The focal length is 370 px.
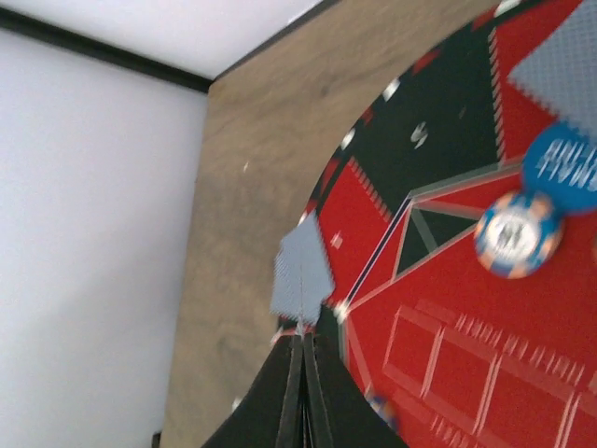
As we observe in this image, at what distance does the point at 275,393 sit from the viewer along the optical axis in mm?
64

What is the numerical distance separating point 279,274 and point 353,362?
0.135 metres

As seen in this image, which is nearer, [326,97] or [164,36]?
[326,97]

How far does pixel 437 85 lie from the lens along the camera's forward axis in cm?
25.5

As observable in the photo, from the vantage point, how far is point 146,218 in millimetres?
706

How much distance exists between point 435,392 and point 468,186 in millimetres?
133

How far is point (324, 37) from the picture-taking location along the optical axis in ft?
1.263

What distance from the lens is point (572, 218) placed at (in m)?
0.179

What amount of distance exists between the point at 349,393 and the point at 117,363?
0.770m

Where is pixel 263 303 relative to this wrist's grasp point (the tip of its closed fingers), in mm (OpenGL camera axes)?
(-41, -59, -334)

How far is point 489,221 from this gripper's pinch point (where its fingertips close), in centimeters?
15.6

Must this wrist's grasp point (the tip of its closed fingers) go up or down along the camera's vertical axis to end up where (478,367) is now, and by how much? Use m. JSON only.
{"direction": "down", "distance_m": 0.049}

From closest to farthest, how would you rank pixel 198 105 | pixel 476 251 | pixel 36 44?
pixel 476 251
pixel 36 44
pixel 198 105

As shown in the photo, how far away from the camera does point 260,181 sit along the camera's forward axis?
1.542ft

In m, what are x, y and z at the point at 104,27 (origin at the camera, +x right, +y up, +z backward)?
(-0.295, 0.302, -0.554)

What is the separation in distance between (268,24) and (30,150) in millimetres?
447

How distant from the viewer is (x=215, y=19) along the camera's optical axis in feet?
1.569

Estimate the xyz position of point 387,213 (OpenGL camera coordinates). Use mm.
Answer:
(70, 8, -282)

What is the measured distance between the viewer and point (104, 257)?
0.671 metres

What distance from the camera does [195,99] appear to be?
2.414ft

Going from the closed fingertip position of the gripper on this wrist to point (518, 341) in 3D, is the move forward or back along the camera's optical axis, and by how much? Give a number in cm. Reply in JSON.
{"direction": "forward", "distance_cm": 9.9}

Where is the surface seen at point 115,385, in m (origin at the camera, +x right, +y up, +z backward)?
(-0.353, -0.315, -0.701)

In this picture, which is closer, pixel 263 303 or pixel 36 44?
pixel 263 303

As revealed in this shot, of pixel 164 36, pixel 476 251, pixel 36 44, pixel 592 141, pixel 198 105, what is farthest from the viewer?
pixel 198 105

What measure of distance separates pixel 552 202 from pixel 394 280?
0.116 metres

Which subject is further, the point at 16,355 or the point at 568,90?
the point at 16,355

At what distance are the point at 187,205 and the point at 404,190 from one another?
56.5 centimetres
